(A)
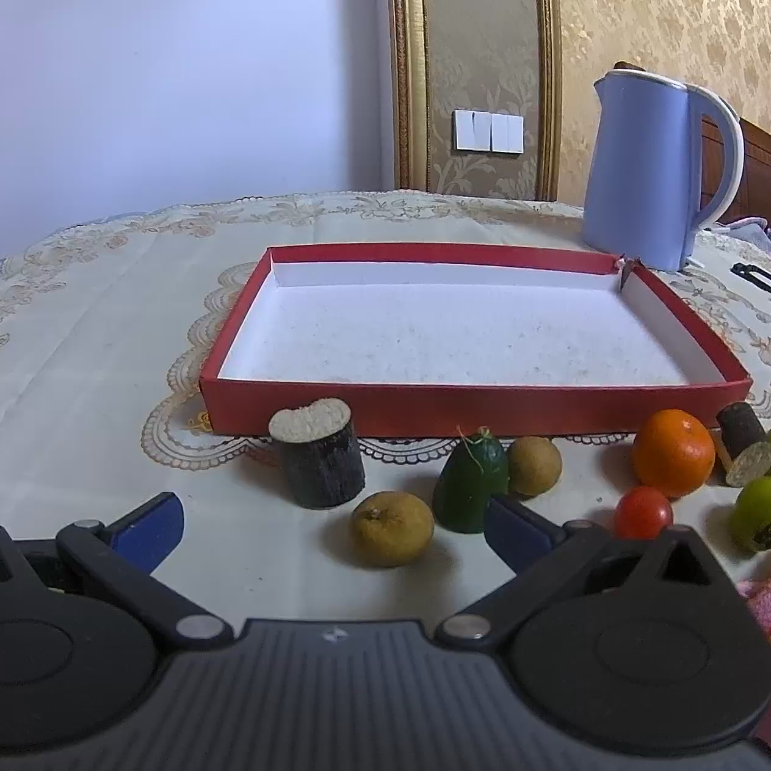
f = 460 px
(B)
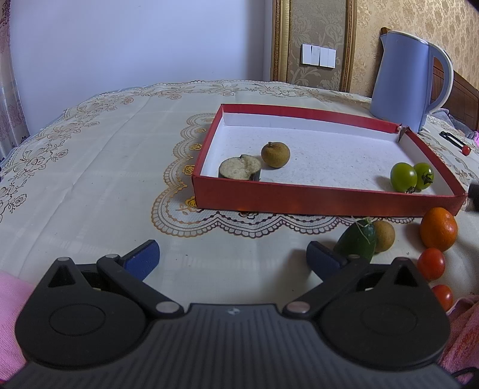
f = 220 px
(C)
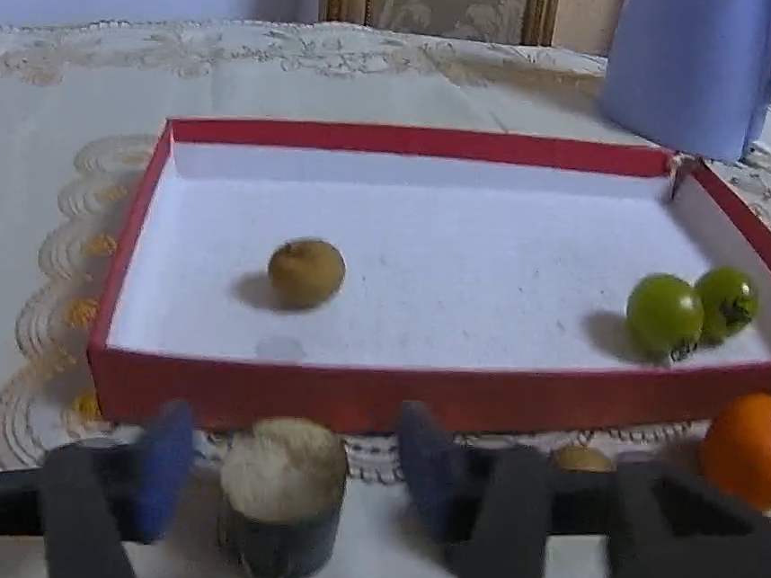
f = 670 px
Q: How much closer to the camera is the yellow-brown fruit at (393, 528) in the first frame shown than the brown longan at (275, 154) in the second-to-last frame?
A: 70 mm
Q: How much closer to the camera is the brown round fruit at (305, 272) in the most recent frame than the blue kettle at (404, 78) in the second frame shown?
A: 75 mm
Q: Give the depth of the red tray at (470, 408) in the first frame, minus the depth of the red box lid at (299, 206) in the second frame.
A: 28 mm
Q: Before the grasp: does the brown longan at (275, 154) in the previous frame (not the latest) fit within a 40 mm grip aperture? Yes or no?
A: yes
